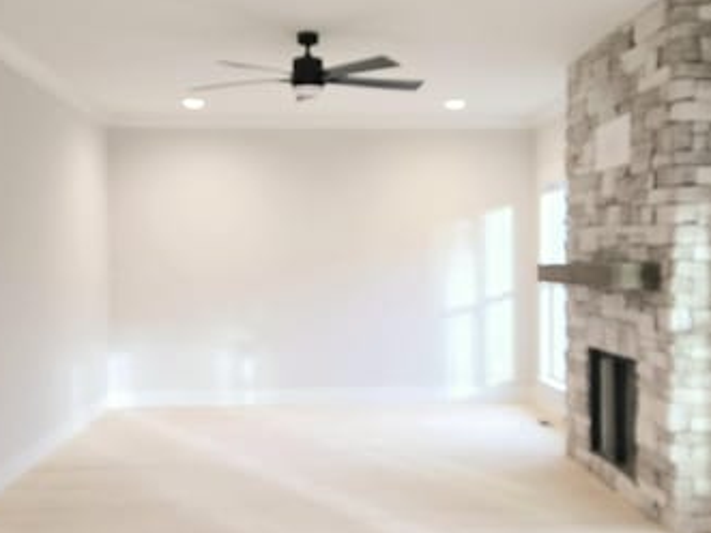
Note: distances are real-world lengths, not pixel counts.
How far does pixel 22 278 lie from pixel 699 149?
388 cm

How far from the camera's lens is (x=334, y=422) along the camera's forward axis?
20.9 feet

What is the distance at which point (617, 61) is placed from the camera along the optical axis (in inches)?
172

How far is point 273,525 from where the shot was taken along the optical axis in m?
3.94

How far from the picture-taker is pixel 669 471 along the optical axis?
3.83 metres

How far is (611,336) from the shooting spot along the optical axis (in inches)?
179

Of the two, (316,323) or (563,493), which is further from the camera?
(316,323)

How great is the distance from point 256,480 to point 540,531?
5.66 ft

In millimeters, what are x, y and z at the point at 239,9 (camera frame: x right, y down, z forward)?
(-568, -1253, 3982)

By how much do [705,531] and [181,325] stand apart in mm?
4704

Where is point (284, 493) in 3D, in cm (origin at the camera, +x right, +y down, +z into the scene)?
(-40, 127, 449)

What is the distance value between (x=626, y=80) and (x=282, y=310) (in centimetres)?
382

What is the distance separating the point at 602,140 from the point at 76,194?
12.6 ft

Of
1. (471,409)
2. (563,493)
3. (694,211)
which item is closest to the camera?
(694,211)

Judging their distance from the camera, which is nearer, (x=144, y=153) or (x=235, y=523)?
(x=235, y=523)

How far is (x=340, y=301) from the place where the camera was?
7.20 metres

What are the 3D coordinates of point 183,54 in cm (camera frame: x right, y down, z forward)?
(-103, -126, 485)

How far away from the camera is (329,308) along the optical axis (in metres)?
7.19

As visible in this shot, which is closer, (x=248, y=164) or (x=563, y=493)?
(x=563, y=493)

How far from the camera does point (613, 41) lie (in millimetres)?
4447

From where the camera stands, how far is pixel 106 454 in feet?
17.8

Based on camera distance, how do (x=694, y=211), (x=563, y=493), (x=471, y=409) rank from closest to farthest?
(x=694, y=211) < (x=563, y=493) < (x=471, y=409)

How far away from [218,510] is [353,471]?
3.39 feet
